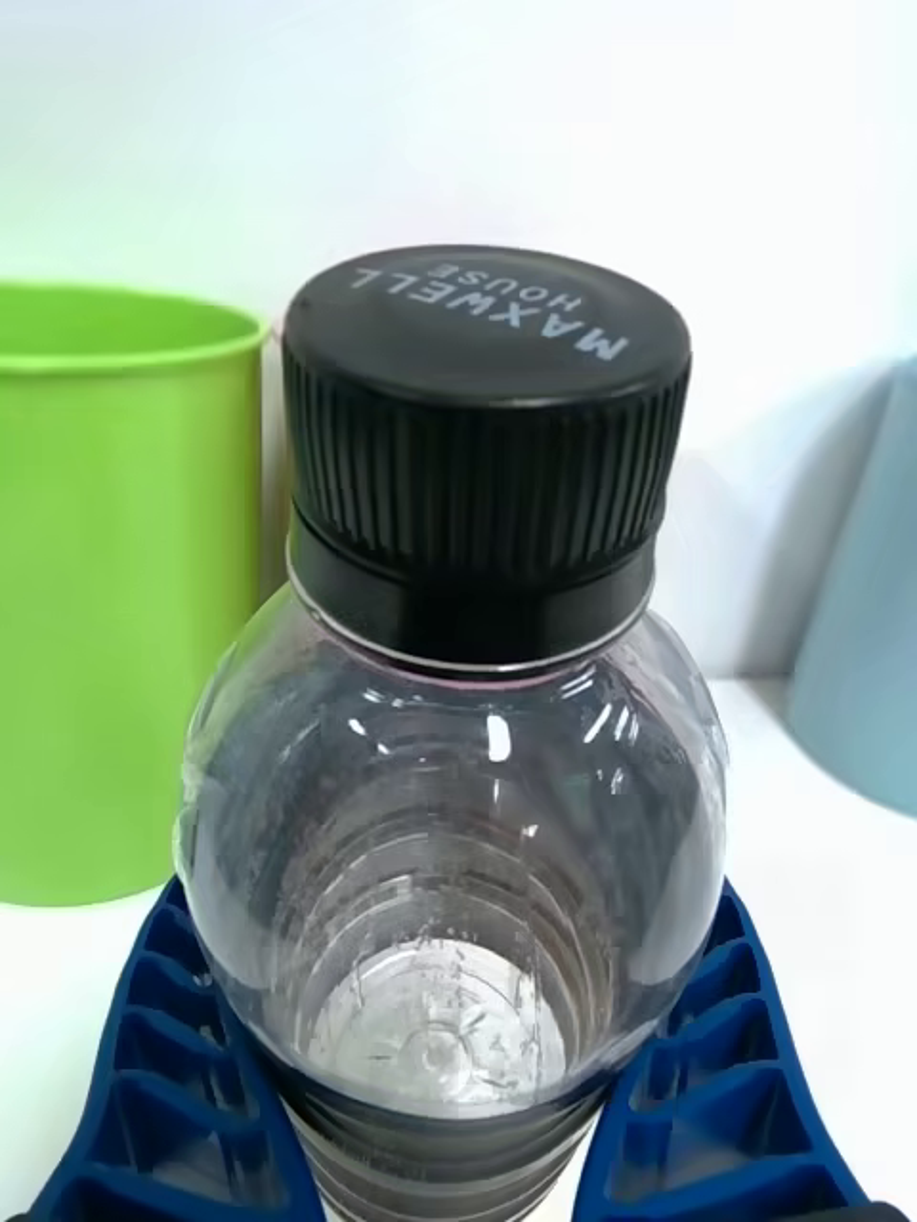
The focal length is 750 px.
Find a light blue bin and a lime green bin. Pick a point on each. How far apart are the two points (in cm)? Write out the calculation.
Light blue bin: at (854, 684), depth: about 42.0 cm
Lime green bin: at (132, 464), depth: about 23.4 cm
Gap in the image plane: about 33.7 cm
Depth gap = 42.0 - 23.4 = 18.6 cm
Straight-line distance = sqrt(gap in the image plane^2 + depth gap^2) = sqrt(33.7^2 + 18.6^2) = 38.5 cm
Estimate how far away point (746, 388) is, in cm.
41.9
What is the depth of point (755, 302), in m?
0.396
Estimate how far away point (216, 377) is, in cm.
24.4
